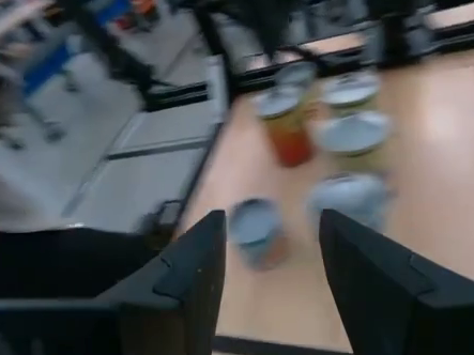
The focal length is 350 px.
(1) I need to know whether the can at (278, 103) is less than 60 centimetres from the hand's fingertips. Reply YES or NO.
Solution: YES
